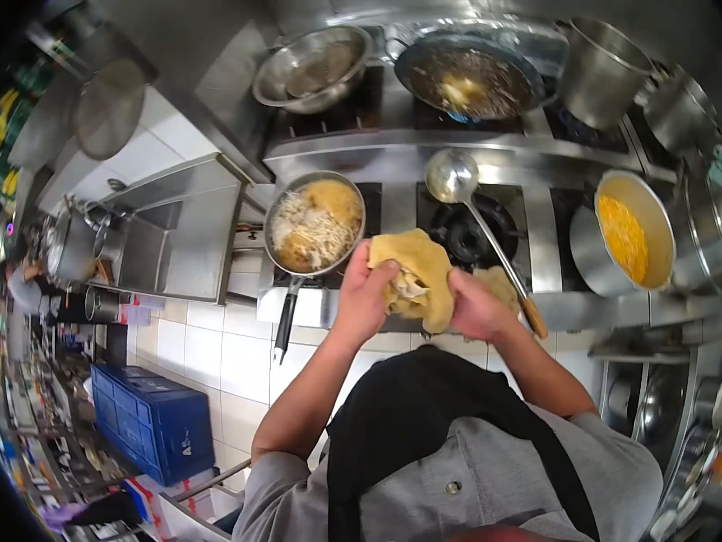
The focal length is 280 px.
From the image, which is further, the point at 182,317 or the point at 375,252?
the point at 182,317

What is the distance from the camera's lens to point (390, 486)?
0.18m

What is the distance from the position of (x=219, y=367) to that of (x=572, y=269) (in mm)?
1987

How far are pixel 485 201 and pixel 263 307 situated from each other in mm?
725

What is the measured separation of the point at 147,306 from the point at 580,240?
2814mm

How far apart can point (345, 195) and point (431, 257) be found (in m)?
0.42

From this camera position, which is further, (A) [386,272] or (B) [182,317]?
(B) [182,317]

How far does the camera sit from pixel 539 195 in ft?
2.09

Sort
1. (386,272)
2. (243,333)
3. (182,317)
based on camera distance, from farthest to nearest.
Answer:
1. (182,317)
2. (243,333)
3. (386,272)

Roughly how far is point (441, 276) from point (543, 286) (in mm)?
447

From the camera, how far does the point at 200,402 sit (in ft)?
4.84

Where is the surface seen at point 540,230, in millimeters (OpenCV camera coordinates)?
(477, -108, 624)

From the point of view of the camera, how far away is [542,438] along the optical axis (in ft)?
0.58

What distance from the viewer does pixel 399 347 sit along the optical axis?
1387mm

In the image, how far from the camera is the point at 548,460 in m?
0.15

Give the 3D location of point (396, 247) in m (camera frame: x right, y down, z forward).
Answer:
(0.043, -0.029, 0.330)

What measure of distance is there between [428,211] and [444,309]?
1.346 ft

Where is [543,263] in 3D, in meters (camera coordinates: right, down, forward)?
(0.476, -0.019, 0.612)

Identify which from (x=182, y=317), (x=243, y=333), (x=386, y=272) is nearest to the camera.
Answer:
(x=386, y=272)

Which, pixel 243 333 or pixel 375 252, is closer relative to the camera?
pixel 375 252

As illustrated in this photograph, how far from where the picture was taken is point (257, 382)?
60.69 inches

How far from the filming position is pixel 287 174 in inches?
33.22

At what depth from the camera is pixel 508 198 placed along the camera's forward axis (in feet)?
2.18
